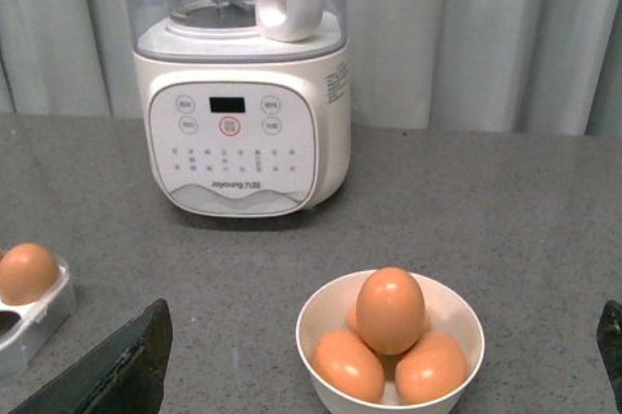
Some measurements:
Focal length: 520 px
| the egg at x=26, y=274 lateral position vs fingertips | 23.1 cm to the left. |
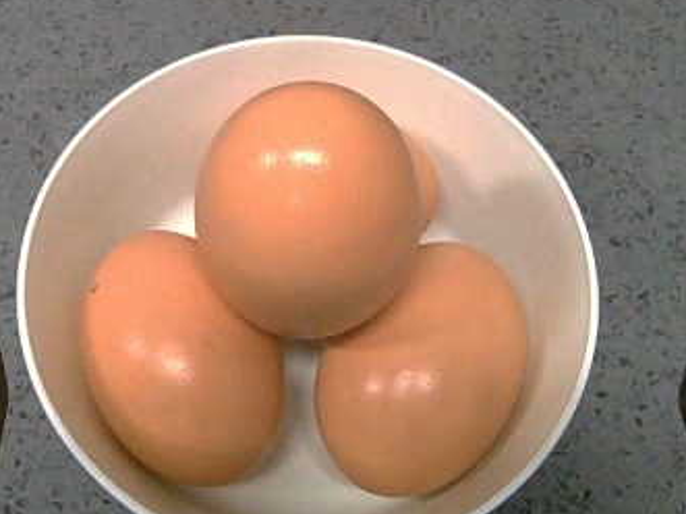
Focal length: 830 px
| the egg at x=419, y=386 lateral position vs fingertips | 2.2 cm to the right. |
